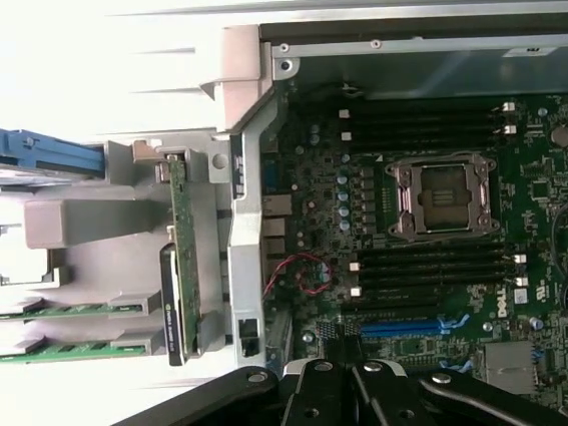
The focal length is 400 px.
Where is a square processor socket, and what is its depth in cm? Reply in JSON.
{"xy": [444, 190], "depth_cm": 35.9}
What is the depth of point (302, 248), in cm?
35.7
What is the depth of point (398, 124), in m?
0.36
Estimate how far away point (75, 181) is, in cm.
34.0
